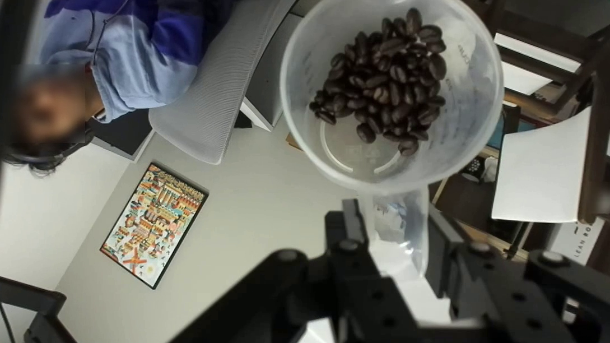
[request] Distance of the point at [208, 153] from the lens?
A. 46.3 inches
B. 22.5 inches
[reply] A. 46.3 inches
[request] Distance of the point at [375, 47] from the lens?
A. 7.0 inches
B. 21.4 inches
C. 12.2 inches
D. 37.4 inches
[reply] A. 7.0 inches
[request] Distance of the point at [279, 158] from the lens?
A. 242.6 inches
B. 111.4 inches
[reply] B. 111.4 inches
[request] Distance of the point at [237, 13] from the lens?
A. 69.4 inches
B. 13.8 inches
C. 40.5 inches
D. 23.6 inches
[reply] C. 40.5 inches
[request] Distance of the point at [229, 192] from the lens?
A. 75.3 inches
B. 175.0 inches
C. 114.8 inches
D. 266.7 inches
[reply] C. 114.8 inches
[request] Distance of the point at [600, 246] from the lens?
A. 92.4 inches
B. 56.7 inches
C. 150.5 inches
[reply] B. 56.7 inches
